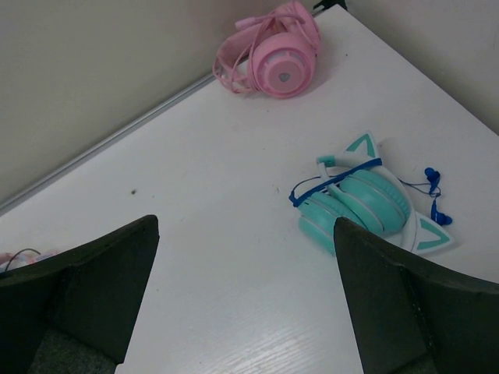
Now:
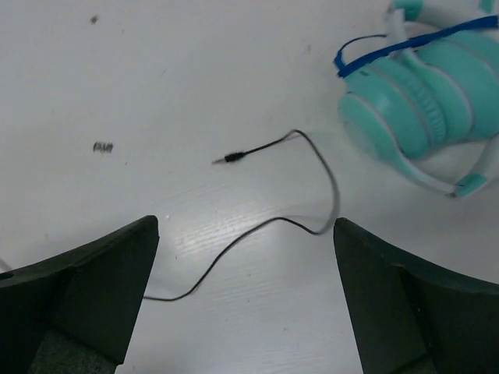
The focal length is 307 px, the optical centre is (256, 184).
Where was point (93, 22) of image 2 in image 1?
[133, 193]
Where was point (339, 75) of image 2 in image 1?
[294, 205]
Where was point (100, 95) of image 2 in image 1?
hidden
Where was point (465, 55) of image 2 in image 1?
[362, 184]
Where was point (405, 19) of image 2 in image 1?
[327, 167]
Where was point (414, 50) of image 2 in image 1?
[336, 184]
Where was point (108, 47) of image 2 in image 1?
[143, 208]
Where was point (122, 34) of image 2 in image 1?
[152, 198]
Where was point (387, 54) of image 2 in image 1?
[320, 190]
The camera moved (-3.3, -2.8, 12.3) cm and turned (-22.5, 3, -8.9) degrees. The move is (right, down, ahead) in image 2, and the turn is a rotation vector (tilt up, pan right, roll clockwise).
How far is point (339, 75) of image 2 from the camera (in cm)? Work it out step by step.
In image 1: (294, 205)
Lens distortion: small
Corrected for the turn = (294, 205) rotated by (22.5, -3, 8.9) degrees = (285, 86)
Disparity in x = 285 − 339 = -54 px
Pixels from centre = 285 − 256 = 29 px
Depth = (focal length × move right − pixels from centre × move ahead) ÷ disparity = (307 × (-3.3) − 29 × 12.3) ÷ (-54) = (-1013.1 − 356.7) ÷ (-54) = -1369.8 ÷ (-54) = 25.4 cm
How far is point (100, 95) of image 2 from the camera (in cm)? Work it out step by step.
In image 1: hidden, so can't triangulate
Depth ≈ 37.2 cm
